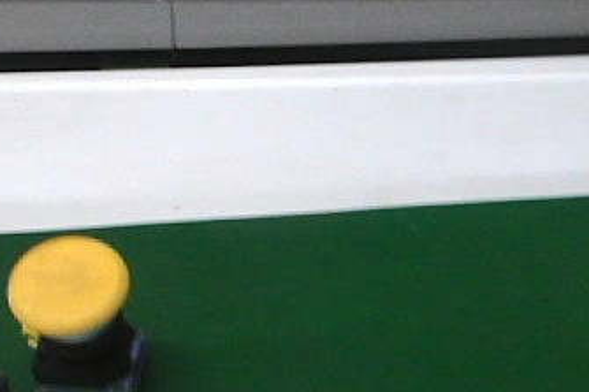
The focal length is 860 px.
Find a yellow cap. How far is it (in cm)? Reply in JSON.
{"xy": [69, 283], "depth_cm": 28.0}
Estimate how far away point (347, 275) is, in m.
0.379
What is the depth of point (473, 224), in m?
0.401
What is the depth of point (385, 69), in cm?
56.6
